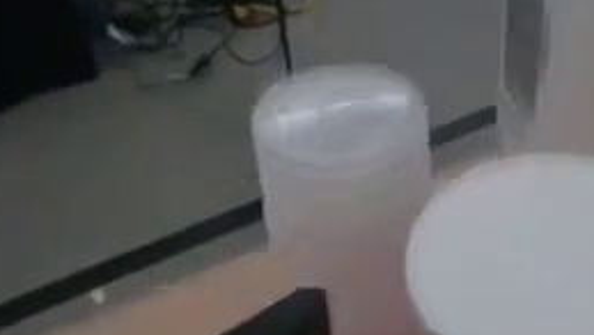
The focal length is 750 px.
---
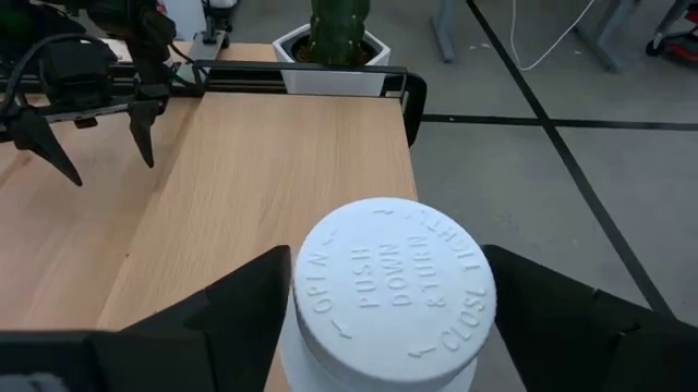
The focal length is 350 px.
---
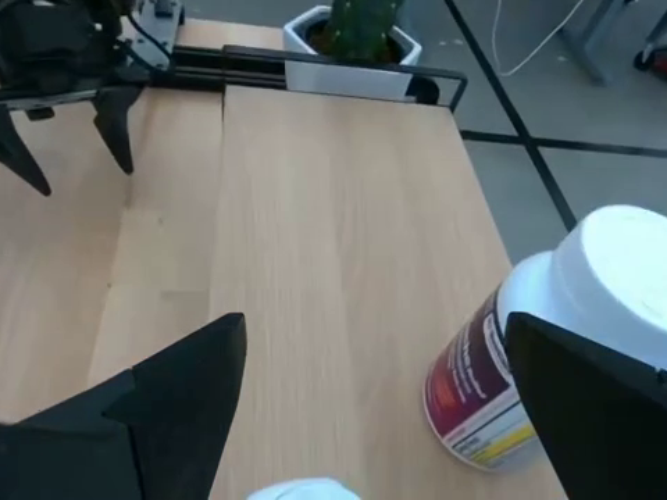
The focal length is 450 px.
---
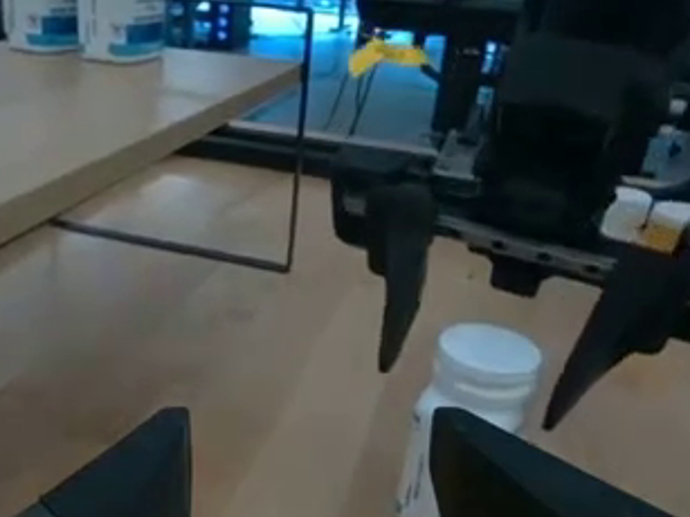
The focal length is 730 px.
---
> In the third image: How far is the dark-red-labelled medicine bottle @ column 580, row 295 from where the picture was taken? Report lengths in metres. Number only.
0.14
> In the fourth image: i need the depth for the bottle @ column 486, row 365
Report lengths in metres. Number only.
0.28
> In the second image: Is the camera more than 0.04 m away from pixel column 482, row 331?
Yes
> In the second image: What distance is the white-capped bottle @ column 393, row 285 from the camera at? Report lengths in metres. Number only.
0.08
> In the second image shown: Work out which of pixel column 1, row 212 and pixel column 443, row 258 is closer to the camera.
pixel column 443, row 258
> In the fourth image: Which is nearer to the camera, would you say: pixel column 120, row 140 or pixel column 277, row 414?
pixel column 120, row 140
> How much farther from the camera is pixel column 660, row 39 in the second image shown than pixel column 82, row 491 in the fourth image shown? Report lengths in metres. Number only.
2.52
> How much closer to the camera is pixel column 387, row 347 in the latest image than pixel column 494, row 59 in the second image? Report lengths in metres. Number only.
2.16
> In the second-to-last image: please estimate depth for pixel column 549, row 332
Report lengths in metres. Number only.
0.09
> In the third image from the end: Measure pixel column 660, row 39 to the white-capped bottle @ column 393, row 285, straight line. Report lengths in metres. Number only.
3.59
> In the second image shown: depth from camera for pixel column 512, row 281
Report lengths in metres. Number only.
0.09
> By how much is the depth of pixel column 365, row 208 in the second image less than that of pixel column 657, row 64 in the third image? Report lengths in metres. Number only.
2.79
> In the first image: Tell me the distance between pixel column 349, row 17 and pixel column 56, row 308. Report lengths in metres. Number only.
1.28
